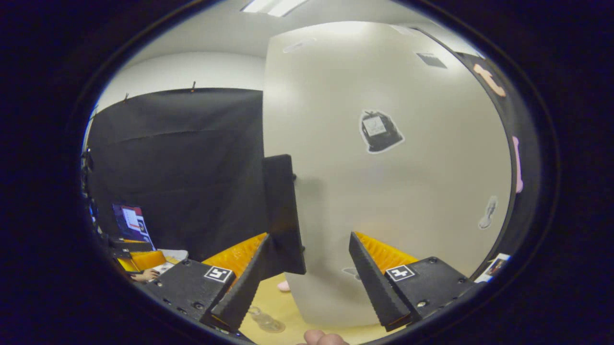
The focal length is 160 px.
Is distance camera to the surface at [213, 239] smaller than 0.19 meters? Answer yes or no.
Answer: no
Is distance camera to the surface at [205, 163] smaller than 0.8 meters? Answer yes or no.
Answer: yes
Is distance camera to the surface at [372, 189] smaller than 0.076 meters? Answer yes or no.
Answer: no
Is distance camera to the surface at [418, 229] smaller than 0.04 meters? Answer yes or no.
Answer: no
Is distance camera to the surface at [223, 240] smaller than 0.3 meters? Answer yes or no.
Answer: no
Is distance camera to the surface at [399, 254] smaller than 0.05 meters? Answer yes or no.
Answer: no
